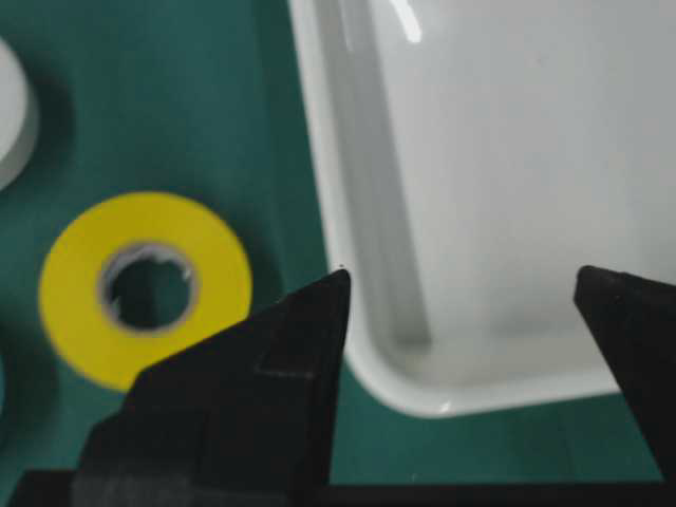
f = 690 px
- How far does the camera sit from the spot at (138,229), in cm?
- Around 25.5 centimetres
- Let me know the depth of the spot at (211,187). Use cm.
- Around 28.2 centimetres
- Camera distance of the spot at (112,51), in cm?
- Around 28.9 centimetres
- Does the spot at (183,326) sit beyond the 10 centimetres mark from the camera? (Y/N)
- Y
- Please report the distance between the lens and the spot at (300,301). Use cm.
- Around 13.0 centimetres
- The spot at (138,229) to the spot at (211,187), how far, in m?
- Around 0.039 metres
